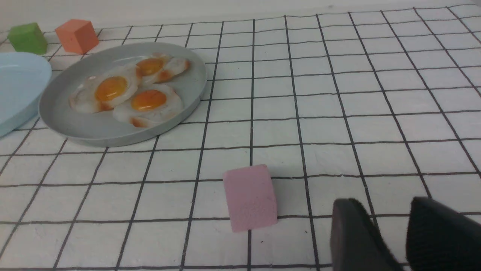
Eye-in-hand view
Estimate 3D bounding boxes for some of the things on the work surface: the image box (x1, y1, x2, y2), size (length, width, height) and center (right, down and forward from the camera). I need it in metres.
1. pink block: [223, 164, 277, 232], [0.034, 0.032, 0.038], [0.007, 0.049, 0.257] m

